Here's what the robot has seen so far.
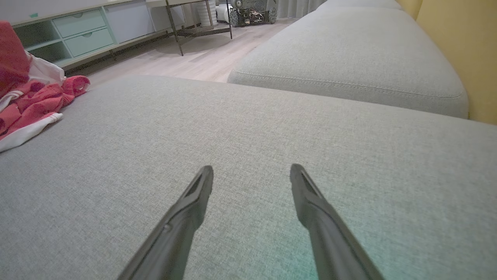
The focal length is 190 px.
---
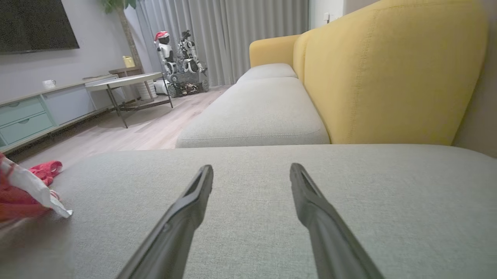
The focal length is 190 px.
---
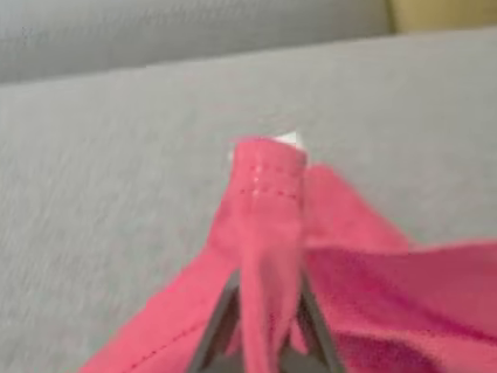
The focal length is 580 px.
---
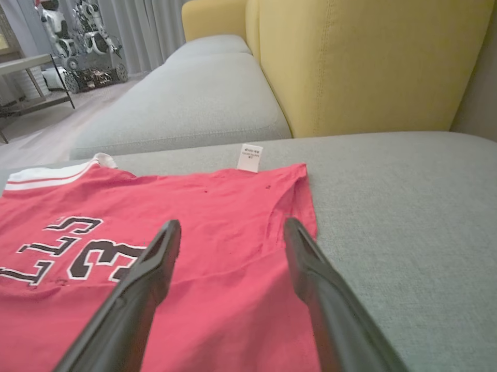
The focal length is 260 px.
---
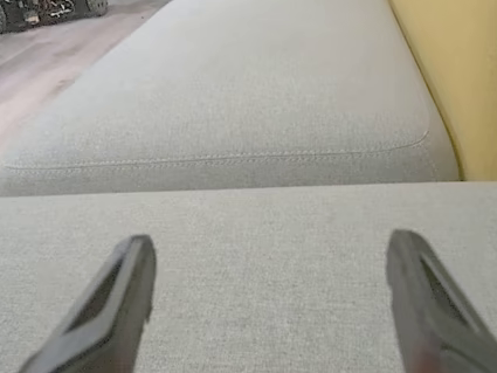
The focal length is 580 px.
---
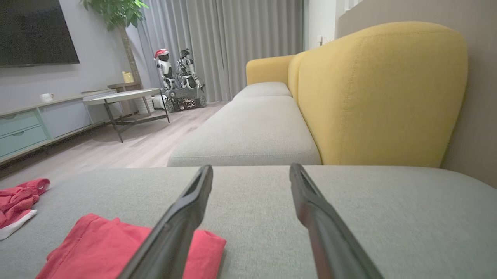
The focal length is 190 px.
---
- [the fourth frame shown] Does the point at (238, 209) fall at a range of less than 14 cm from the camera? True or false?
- False
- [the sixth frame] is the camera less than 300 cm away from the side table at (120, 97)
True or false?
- True
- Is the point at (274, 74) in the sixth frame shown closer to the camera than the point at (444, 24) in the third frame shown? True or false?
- False
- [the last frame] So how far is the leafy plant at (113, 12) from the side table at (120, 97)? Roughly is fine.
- Roughly 180 cm
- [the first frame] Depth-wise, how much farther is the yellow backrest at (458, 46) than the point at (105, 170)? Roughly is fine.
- Roughly 28 cm
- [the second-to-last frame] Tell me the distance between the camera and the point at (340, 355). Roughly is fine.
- Roughly 28 cm
